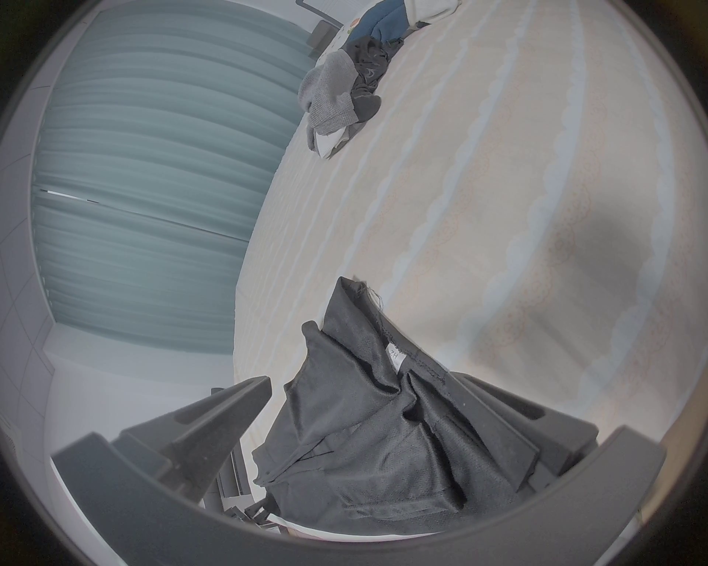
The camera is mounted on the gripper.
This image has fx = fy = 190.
Query: Where along the depth axis is pixel (364, 310), counting from the camera (cm)?
Result: It's about 18.4 cm away.
Query: Find the distance between pixel (443, 423) and the camera. Use cm.
Result: It's roughly 9.4 cm from the lens.
Query: Which one is closer up, pixel (360, 249) or pixel (333, 156)?
Result: Pixel (360, 249), I think.
Query: From pixel (360, 249), how far is pixel (443, 423) (cm)?
Result: It's about 18.0 cm.
Query: What's the length of the vector from pixel (364, 310) to pixel (219, 320) (cm)?
Result: About 222.4 cm apart.
Query: I wonder if pixel (479, 261) is further away from the camera than pixel (305, 254). Reply YES or NO.
Result: NO
Query: 100 cm: is pixel (219, 320) farther than that from the camera? Reply YES or NO.
Result: YES
